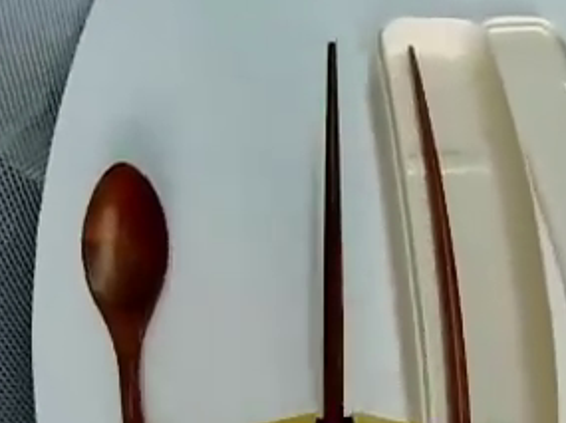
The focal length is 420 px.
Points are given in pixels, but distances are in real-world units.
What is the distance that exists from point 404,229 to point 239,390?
3.53 inches

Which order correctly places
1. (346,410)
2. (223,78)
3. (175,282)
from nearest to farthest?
(346,410)
(175,282)
(223,78)

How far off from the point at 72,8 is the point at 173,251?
17.1 cm

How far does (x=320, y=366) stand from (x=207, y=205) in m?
0.079

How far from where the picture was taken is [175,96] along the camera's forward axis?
18.9 cm

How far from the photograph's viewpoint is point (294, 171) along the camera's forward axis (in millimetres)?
172

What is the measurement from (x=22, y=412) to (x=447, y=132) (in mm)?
256

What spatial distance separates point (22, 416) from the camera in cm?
17.6

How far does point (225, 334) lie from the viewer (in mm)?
156

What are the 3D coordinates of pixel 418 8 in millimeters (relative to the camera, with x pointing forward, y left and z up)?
(192, -68, 107)

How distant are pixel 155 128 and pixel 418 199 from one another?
120 mm

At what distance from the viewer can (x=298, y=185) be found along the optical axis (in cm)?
17.0

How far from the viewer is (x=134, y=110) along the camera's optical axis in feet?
0.623

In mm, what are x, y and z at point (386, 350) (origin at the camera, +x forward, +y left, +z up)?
(148, -38, -52)

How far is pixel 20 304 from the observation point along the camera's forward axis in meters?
0.189

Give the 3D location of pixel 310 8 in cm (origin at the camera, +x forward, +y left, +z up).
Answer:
(19.7, -1.2, 10.4)

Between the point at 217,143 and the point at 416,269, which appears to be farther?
the point at 217,143

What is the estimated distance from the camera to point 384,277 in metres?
0.156

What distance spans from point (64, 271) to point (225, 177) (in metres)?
0.085

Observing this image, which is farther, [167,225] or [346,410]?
[167,225]

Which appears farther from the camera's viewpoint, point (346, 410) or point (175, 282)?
point (175, 282)

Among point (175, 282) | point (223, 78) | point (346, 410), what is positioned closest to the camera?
point (346, 410)

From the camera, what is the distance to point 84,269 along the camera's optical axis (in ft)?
0.528
